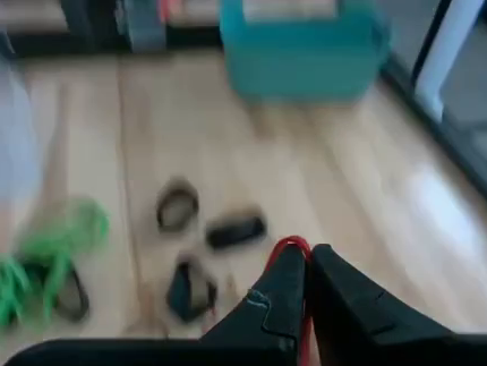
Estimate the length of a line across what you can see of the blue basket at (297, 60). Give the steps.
Actual size ≈ 18.7 cm
Opposite edges: (224, 50), (389, 50)
Size in the image = 389 - 224 = 165 px
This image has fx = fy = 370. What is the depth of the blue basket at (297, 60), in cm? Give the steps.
Depth = focal length × actual size / size in the image = 370 × 18.7 / 165 = 41.9 cm
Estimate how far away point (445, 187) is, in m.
0.396
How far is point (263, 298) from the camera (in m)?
0.071
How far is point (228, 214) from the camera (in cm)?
34.4
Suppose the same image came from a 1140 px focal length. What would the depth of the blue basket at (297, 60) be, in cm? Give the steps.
Depth = focal length × actual size / size in the image = 1140 × 18.7 / 165 = 129.2 cm
